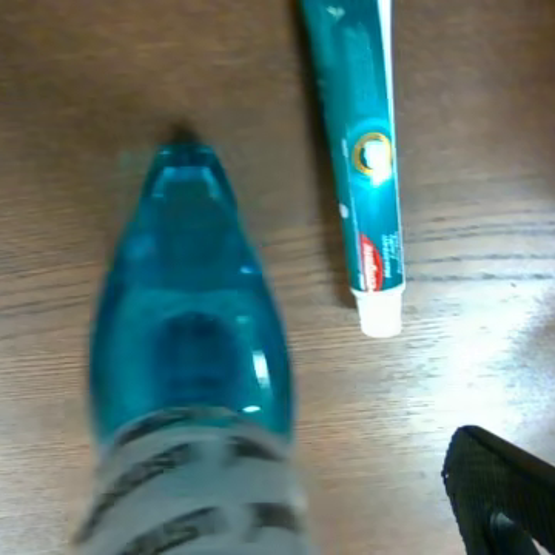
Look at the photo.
Input: What forward distance along the tool axis separates the fingertips from the toothpaste?
(A) 6.6 centimeters
(B) 12.6 centimeters
Output: B
Input: Tell me how to nudge the arm so it's aiming right at the toothpaste.
(A) right by 4.7 centimeters, down by 7.6 centimeters
(B) right by 4.7 centimeters, up by 7.6 centimeters
(C) left by 4.7 centimeters, down by 7.6 centimeters
(D) left by 4.7 centimeters, up by 7.6 centimeters
Output: B
